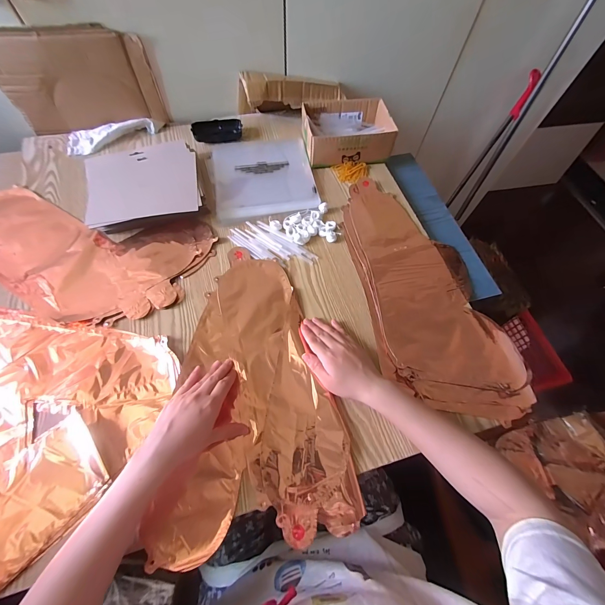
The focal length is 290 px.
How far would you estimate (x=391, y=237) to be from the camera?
1.821 ft

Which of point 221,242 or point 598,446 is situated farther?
point 598,446

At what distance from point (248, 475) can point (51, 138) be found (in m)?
0.816

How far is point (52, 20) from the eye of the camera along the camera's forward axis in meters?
0.503

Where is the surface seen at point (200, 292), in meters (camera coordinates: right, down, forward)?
(-0.175, -0.018, 0.496)

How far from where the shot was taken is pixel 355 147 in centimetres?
61.0

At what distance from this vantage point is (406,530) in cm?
50.0

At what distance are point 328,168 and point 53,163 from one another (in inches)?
23.24

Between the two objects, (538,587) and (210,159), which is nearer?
(538,587)

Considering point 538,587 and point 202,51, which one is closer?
point 538,587

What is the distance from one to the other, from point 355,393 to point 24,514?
0.429m

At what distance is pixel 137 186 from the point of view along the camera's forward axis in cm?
54.0

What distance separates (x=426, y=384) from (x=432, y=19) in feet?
2.730

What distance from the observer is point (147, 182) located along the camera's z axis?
547 millimetres

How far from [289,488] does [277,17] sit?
2.803ft

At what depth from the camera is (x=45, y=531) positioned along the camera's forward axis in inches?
13.82

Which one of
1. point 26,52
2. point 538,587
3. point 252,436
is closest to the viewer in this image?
point 538,587

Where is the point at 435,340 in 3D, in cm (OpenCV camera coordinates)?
(21.4, 6.1, 46.8)

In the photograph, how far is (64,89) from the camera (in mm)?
597

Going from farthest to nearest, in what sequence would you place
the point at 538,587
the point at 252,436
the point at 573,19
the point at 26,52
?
the point at 573,19
the point at 26,52
the point at 252,436
the point at 538,587

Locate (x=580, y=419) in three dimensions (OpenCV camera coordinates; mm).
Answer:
(689, 290, 720)

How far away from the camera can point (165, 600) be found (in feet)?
2.367

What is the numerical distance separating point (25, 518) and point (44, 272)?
0.363 meters
